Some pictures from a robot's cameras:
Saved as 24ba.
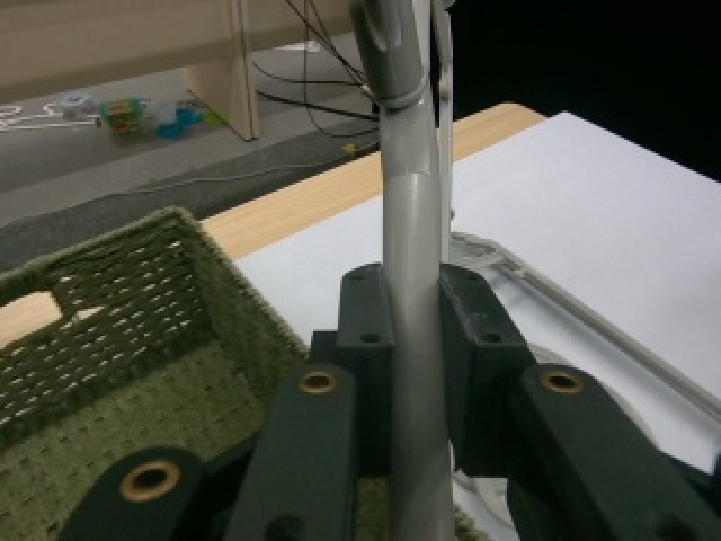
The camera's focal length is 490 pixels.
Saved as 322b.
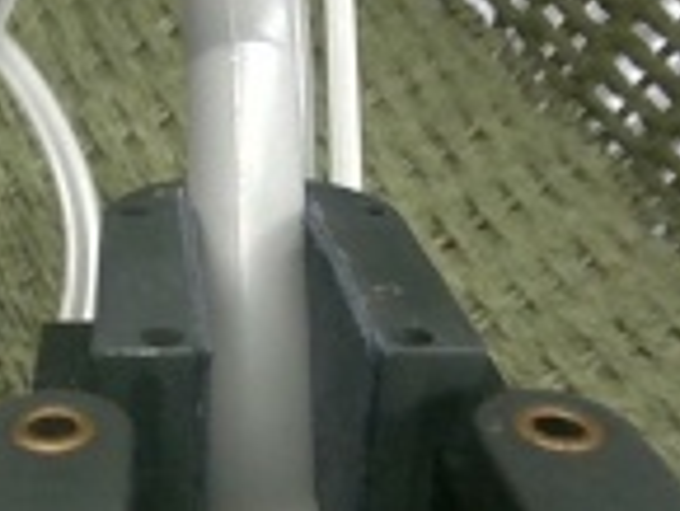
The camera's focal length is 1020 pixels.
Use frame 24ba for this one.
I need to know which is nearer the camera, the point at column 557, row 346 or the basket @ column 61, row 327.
The basket @ column 61, row 327 is in front.
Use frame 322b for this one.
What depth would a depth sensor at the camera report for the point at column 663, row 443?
26.2cm.
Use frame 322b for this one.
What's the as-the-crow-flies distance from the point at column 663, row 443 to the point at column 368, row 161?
It comes to 10.1cm.
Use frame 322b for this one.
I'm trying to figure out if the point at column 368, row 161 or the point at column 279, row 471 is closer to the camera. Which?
The point at column 279, row 471 is nearer.
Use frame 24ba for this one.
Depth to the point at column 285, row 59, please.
242.6cm or so.
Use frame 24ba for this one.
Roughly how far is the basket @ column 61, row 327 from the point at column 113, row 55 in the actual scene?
That's roughly 142.9cm.
